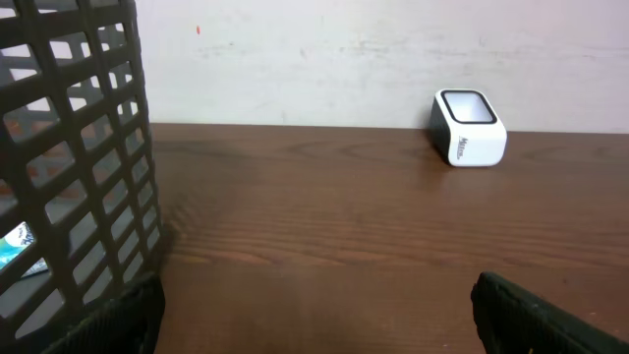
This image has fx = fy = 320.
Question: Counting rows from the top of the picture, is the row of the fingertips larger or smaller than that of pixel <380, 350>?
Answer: smaller

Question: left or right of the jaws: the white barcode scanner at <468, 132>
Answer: right

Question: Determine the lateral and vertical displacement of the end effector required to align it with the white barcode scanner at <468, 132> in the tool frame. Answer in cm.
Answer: right by 22.4 centimeters and down by 7.5 centimeters

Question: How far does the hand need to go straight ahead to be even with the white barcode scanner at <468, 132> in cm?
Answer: 38.3 centimeters

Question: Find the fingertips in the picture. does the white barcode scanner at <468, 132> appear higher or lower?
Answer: higher

